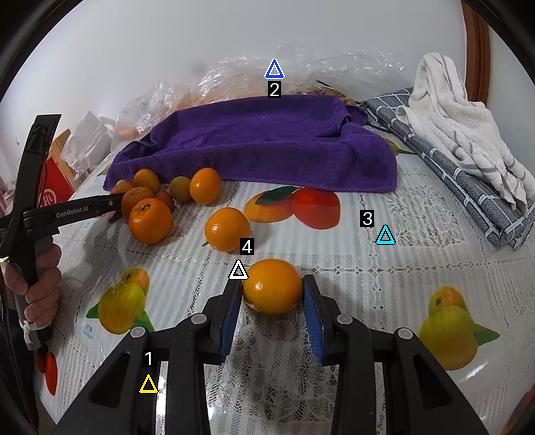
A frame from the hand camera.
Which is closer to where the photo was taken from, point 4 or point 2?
Point 4.

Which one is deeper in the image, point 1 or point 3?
Point 3.

